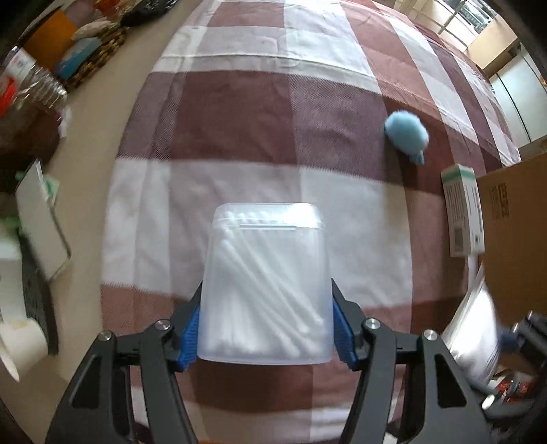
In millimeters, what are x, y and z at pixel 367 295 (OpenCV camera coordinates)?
(73, 49, 138)

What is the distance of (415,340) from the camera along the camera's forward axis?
2.41 inches

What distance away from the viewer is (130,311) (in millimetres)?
128

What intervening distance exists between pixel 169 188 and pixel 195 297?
0.086m

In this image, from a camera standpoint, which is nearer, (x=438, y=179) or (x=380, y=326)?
(x=380, y=326)

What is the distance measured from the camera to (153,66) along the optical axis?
0.148m

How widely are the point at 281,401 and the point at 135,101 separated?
0.961 ft

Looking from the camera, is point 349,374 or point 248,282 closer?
point 248,282

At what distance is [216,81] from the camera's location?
0.487ft

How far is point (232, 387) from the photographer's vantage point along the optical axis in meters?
0.125

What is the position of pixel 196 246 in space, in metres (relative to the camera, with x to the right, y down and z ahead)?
(-0.048, 0.011, 0.135)

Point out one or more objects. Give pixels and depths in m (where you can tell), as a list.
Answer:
- blue pompom [406,136]: 0.134 m
- cardboard box [512,239]
- basket [99,58]
- white-and-green carton [463,219]
- paper roll [21,344]
- brown-and-white checked cloth [239,119]: 0.146 m

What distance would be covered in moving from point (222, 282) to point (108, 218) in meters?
0.122

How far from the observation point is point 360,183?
0.479 ft

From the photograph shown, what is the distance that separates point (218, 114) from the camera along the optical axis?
0.145 meters

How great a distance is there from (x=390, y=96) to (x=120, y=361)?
0.282 metres

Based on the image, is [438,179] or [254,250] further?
[438,179]

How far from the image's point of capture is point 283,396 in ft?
0.414
